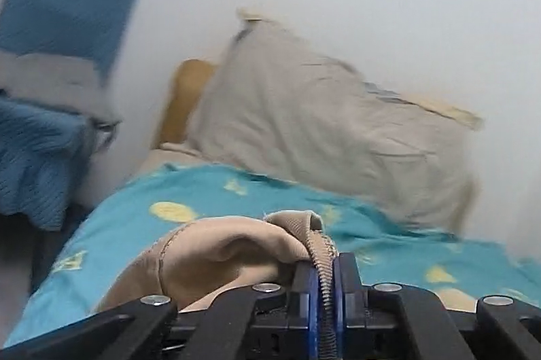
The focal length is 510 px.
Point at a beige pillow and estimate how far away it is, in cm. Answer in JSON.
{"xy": [289, 113], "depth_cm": 109.1}
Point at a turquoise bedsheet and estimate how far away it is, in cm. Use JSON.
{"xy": [172, 195], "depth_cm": 78.2}
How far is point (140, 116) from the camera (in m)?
1.259
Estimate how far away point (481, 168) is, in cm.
141.0
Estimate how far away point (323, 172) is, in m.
1.097
